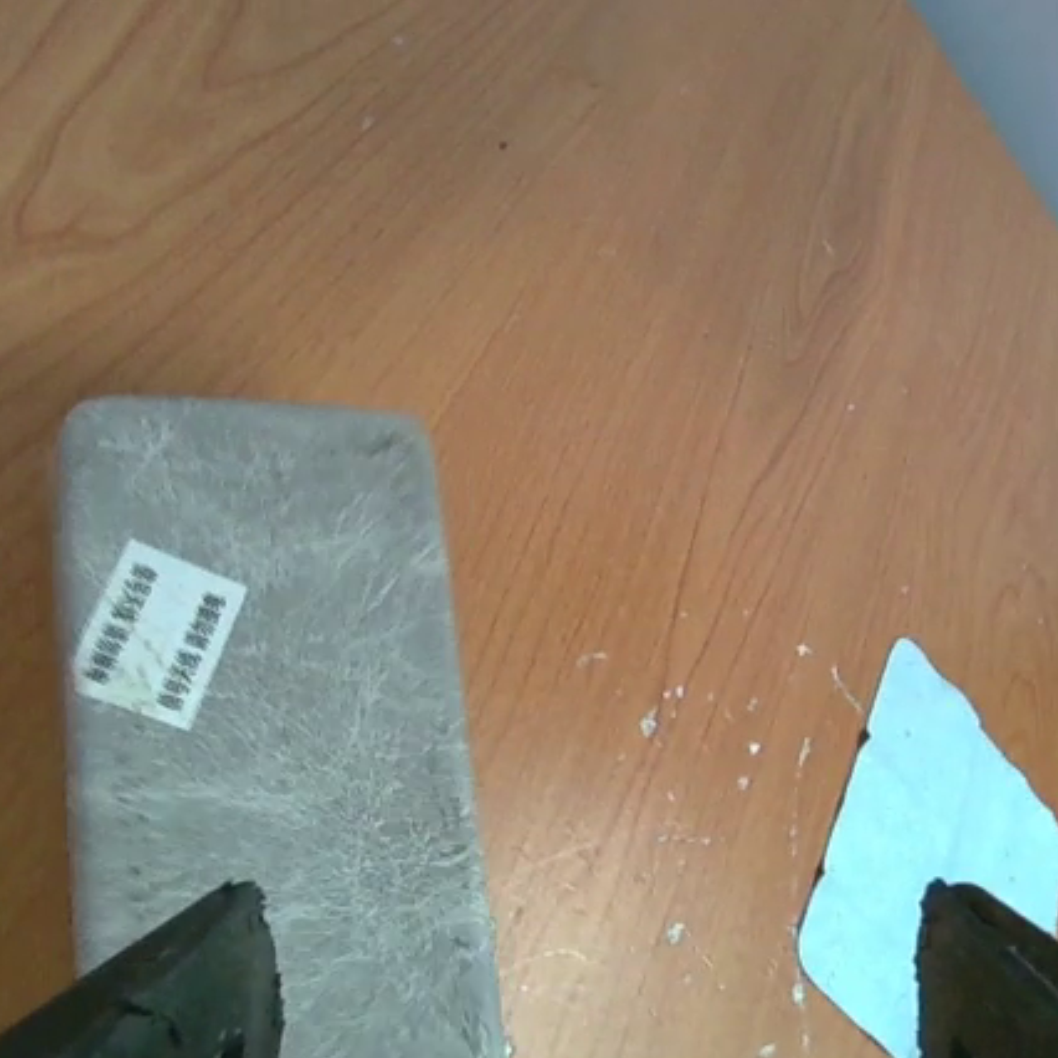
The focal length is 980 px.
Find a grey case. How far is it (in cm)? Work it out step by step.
Location: (316, 781)
Opposite edges: (70, 817), (470, 773)
Span in pixels = √((470 - 70)² + (817 - 773)²) = 402 px
True span ≈ 6.9 cm
Distance = focal length · true span / span in pixels = 980 · 6.9 / 402 = 16.8 cm
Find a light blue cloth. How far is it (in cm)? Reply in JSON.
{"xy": [940, 805], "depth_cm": 35.1}
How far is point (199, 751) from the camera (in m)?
0.157
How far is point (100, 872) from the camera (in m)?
0.144
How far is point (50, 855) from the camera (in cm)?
17.0
